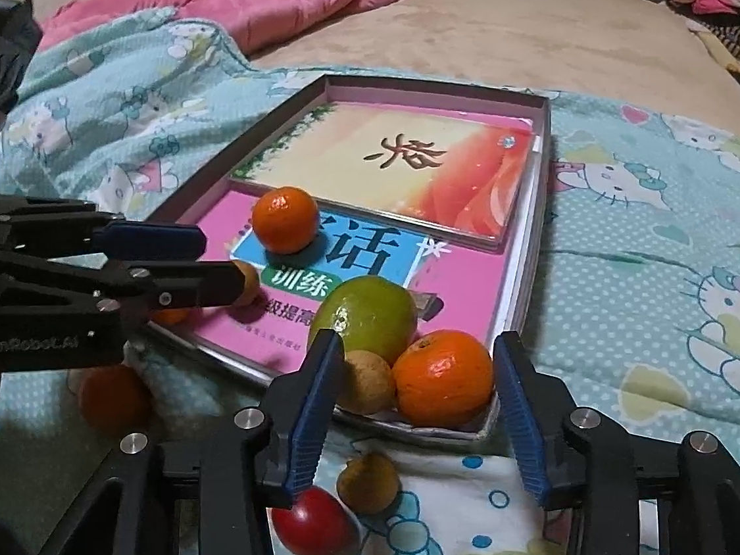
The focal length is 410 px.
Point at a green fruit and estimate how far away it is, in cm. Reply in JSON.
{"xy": [372, 315], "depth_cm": 15.8}
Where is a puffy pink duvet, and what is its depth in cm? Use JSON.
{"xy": [266, 0], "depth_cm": 59.0}
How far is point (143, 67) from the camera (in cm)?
39.5
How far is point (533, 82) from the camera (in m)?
0.451
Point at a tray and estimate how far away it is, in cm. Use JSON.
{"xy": [468, 264], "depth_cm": 22.7}
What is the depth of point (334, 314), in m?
0.159
